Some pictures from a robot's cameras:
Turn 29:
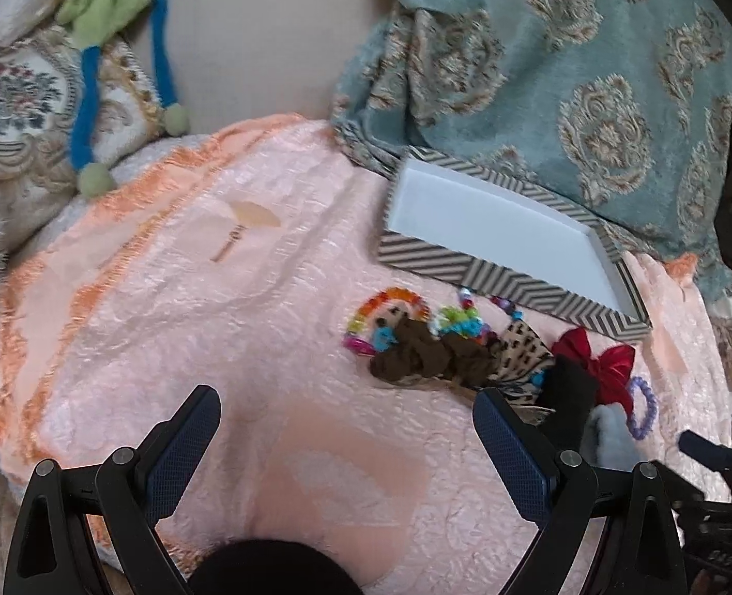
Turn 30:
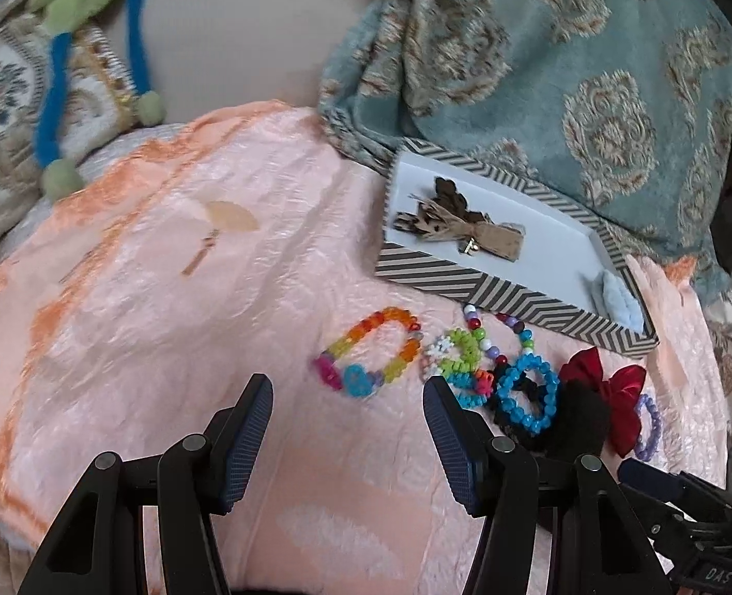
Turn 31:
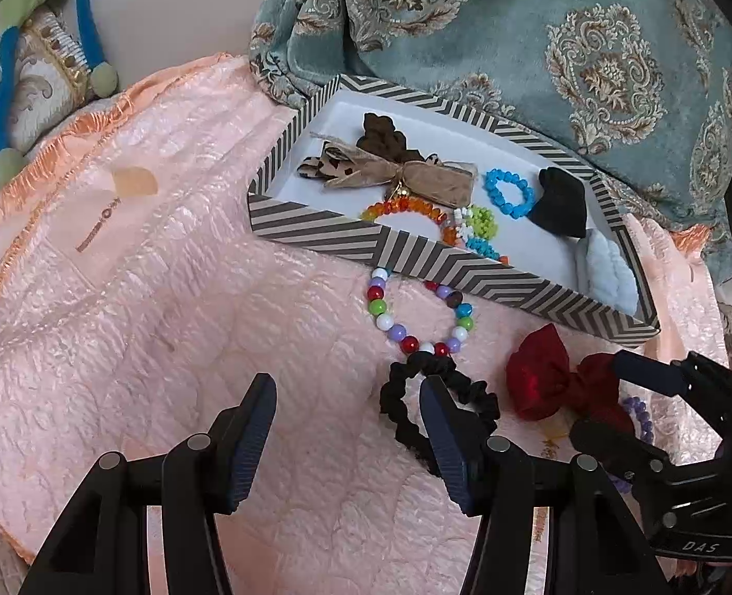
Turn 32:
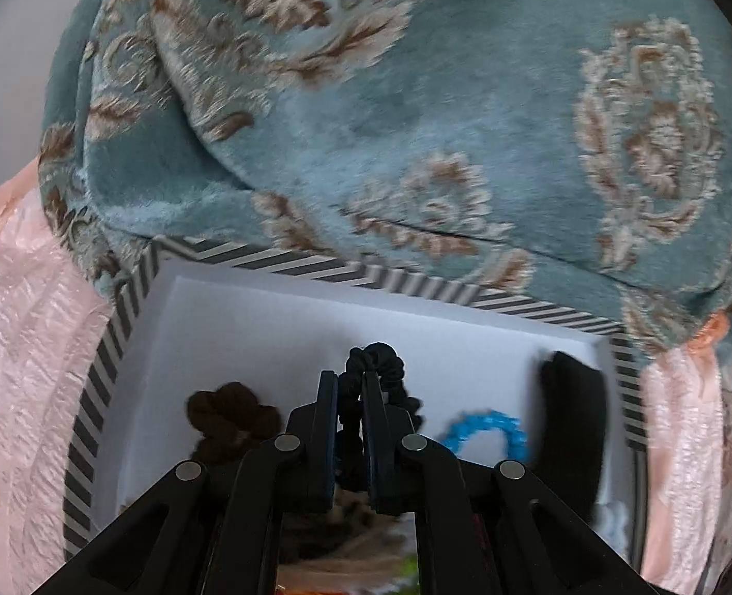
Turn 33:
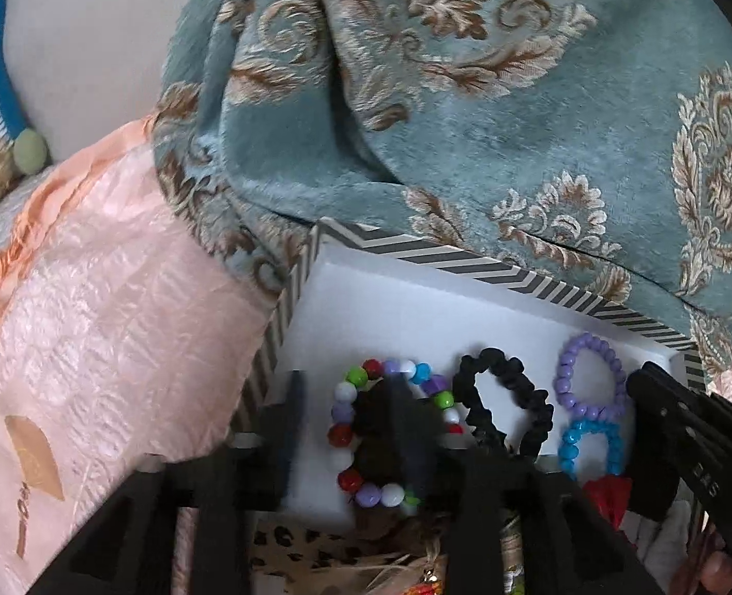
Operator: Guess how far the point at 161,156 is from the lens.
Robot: 15.9 cm
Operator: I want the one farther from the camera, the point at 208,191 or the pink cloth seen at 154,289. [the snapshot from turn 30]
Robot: the point at 208,191
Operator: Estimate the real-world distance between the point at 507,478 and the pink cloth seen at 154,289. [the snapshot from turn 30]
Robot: 24.8 cm
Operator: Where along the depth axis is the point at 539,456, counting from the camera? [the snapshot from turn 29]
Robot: 6.7 cm
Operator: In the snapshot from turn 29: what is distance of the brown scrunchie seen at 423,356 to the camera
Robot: 18.1 cm
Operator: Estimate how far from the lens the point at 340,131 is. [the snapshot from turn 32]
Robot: 17.8 cm
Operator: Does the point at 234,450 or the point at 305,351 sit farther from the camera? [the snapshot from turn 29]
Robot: the point at 305,351
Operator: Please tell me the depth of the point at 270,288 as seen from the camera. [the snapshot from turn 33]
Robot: 16.9 cm
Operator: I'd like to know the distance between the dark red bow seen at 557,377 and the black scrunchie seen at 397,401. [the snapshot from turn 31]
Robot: 9.6 cm
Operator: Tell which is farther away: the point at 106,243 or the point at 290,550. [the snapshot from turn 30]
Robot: the point at 106,243
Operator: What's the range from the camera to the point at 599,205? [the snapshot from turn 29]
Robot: 43.6 cm
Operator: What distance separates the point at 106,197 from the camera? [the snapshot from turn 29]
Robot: 29.4 cm
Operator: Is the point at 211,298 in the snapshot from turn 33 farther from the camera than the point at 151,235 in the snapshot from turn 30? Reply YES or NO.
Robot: NO
